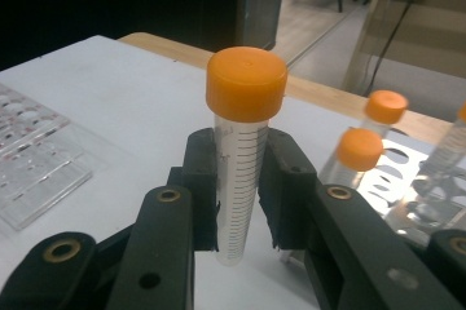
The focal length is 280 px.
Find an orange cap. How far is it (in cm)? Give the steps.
Position in the image: (246, 76)
Edge pixels: (208, 82), (284, 86)
Size in pixels = √((284 - 208)² + (86 - 82)²) = 76 px
Real size ≈ 1.8 cm
Distance = focal length · real size / size in pixels = 280 · 1.8 / 76 = 6.6 cm
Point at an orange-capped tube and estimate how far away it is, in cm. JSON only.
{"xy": [354, 159], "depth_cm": 13.3}
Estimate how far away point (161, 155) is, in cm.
31.1
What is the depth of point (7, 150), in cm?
20.9
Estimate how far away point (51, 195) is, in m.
0.265
